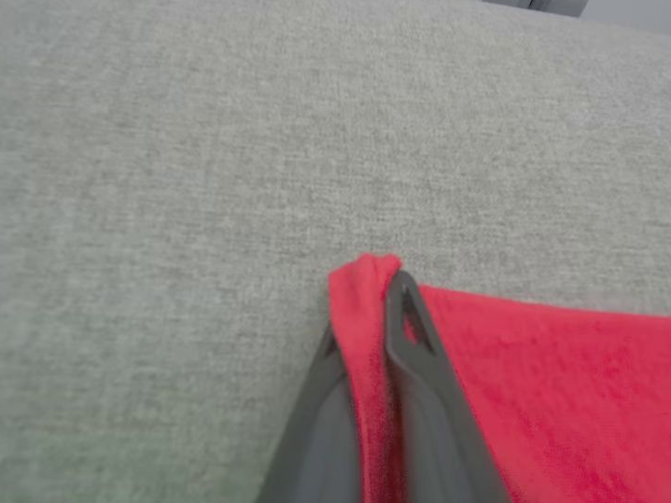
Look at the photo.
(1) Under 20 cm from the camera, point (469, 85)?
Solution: yes
